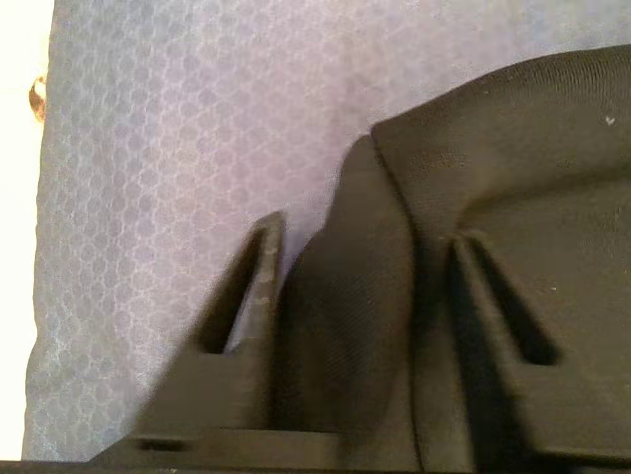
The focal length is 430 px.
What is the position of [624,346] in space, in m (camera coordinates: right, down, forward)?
(0.099, 0.035, 0.133)

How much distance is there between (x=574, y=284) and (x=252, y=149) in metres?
0.110

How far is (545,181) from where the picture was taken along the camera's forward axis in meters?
0.130

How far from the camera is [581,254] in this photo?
0.136 m

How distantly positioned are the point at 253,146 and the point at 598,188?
11.0cm

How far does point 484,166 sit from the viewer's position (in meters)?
0.124

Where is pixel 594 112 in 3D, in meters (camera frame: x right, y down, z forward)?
(0.085, -0.038, 0.127)

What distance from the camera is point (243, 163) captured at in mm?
120

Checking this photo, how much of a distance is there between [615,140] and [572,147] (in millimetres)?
14

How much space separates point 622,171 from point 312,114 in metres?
0.100

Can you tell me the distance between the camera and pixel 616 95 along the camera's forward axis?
12.8cm

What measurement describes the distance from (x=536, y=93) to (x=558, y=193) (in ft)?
0.106

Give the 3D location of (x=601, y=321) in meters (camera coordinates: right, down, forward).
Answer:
(0.093, 0.027, 0.134)

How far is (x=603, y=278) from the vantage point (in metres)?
0.136

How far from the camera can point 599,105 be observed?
0.417 feet

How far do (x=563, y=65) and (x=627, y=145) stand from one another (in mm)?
32

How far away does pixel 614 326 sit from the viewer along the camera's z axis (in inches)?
5.29

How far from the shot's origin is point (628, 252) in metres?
0.137
